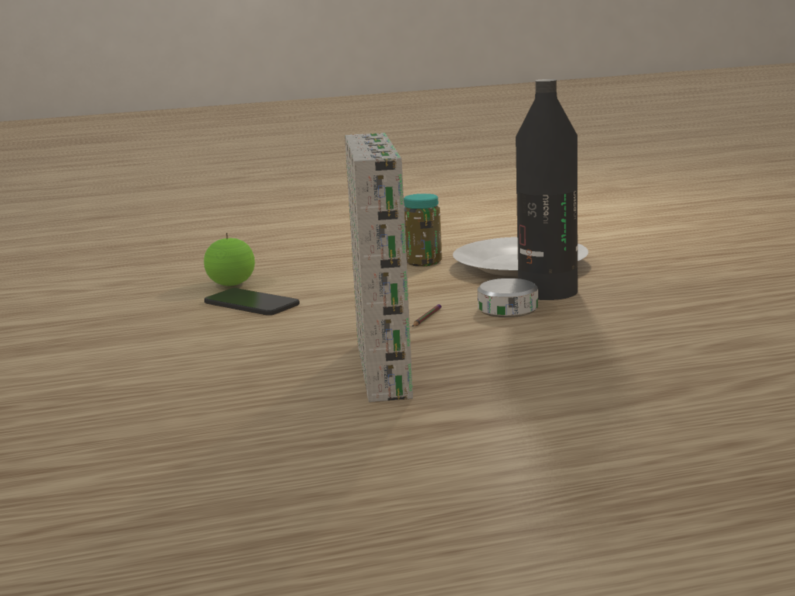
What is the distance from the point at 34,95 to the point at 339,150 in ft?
5.72

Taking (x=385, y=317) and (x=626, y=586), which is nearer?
(x=626, y=586)

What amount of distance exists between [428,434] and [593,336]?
0.37 metres

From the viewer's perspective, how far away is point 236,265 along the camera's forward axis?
5.583 feet

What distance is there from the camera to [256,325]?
1530 millimetres

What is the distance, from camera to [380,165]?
1157 millimetres

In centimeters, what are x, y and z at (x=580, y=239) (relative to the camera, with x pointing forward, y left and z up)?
(192.6, -32.4, 10.4)

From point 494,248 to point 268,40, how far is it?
282.0cm

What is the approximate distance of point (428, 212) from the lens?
69.58 inches

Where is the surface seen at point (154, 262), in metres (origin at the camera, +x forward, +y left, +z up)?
(1.913, 0.428, 0.062)

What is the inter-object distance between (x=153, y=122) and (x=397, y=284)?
2975 mm

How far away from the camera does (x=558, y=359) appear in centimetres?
133.6

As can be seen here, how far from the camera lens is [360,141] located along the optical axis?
128.8cm

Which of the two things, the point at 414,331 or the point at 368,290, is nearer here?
the point at 368,290

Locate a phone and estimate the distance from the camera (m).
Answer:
(251,301), 1.618 m

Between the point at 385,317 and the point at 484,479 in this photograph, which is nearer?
the point at 484,479

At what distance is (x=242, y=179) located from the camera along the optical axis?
2692 mm

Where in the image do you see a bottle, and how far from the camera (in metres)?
(547, 196), 1.535 metres

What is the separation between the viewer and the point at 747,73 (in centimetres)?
463.5
